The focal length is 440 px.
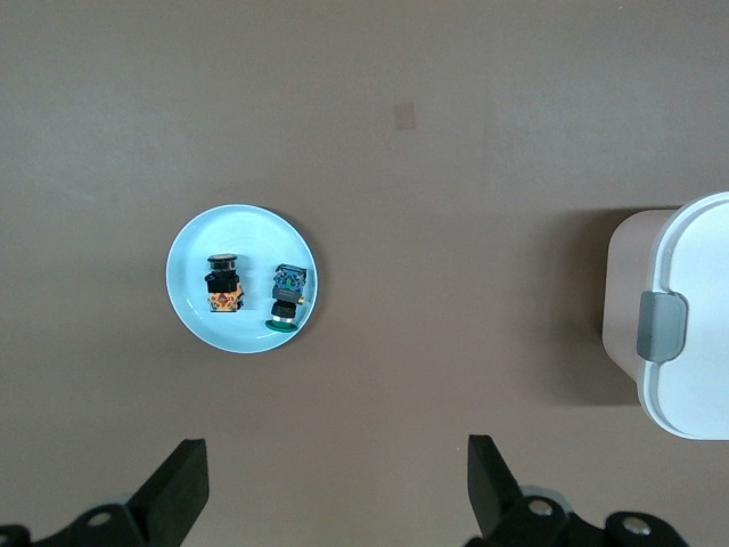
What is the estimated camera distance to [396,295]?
549 millimetres

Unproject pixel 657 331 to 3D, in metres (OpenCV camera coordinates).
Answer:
(0.260, 0.047, 0.393)

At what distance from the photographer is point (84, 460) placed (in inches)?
23.73

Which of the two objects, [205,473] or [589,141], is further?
[589,141]

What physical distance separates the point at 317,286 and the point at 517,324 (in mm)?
254

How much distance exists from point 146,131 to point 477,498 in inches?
21.17

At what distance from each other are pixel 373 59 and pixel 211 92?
18.9cm

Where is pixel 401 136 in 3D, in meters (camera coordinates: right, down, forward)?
(0.039, -0.165, 0.511)

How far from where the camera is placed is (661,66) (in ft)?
1.612

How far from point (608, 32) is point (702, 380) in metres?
0.378

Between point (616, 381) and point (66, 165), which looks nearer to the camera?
point (66, 165)

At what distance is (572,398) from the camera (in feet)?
1.876

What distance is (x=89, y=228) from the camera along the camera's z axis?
539 mm

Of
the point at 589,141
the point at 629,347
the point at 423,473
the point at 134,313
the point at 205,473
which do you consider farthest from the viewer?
the point at 423,473

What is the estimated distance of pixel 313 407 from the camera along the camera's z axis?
581mm

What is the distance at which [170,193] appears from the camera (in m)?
0.529

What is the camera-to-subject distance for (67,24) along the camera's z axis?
1.621 feet
